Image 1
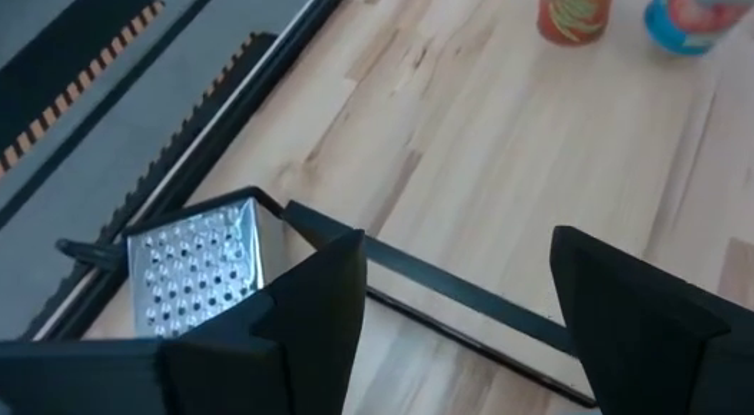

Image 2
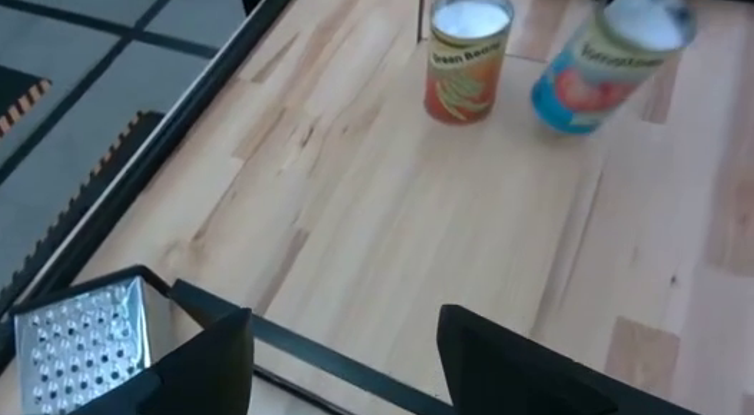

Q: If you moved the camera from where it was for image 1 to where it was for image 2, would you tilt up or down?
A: up
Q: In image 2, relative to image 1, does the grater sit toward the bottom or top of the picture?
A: bottom
